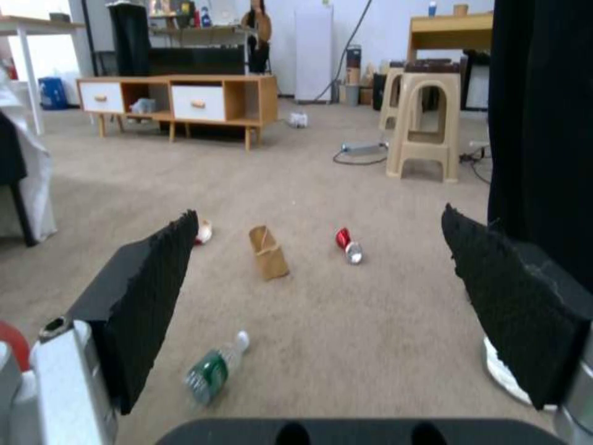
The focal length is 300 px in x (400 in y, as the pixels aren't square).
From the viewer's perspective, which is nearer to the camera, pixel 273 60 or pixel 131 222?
pixel 131 222

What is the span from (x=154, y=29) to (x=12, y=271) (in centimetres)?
350.1

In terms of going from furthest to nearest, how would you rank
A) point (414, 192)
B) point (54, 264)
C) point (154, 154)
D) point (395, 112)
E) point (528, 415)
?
1. point (395, 112)
2. point (154, 154)
3. point (414, 192)
4. point (54, 264)
5. point (528, 415)

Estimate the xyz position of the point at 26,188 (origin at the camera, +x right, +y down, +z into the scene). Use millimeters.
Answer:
(-963, -96, 1060)

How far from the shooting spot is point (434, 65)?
161.1cm

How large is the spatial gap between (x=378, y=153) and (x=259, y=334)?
5.447 feet

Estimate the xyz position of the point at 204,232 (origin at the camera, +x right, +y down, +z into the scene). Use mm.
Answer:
(-349, 21, 1134)

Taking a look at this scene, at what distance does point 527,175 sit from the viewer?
58.8 cm

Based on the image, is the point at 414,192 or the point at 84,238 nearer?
the point at 84,238

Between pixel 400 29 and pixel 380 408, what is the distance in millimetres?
4676

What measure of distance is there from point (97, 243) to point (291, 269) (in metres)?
0.741

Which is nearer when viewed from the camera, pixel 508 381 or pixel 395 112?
pixel 508 381

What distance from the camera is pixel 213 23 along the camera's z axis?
3535 mm

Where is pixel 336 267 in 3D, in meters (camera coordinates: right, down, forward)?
(0.127, 0.104, 0.981)

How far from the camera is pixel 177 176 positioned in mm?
1761

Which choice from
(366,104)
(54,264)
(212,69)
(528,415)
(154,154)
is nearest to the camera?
(528,415)

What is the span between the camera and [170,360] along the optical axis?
0.681m

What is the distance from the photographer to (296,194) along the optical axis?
1503mm

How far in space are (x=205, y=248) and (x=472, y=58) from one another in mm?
3589

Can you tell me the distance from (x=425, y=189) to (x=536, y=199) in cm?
100.2

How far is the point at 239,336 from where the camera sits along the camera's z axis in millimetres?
692

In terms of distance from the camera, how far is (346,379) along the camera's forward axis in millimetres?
640

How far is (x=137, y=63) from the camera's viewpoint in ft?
9.702
